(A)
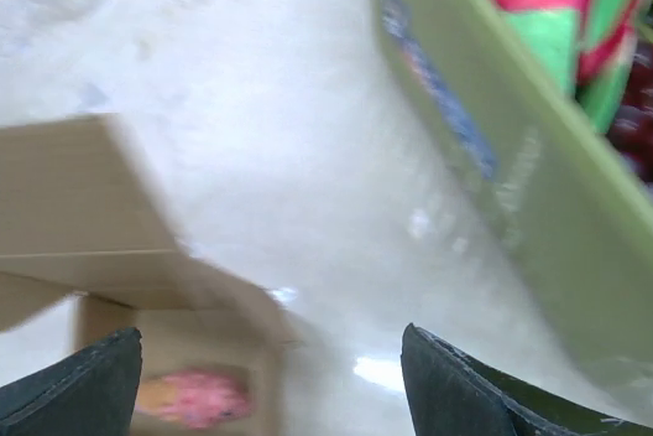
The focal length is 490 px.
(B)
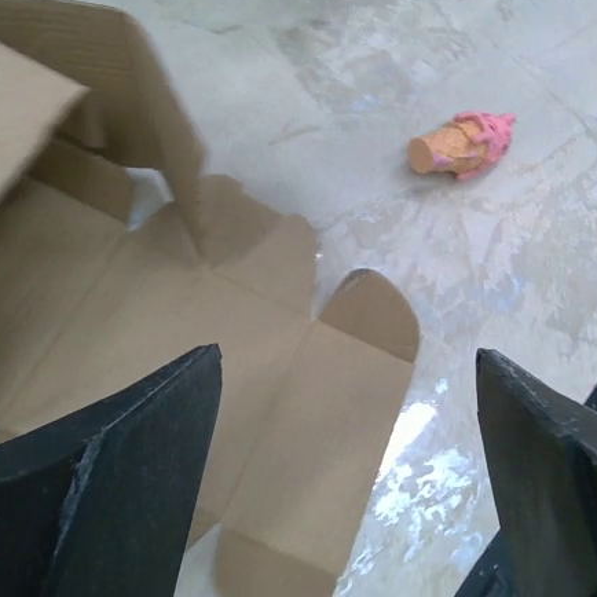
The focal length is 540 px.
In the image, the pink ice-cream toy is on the right.
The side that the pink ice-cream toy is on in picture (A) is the left.
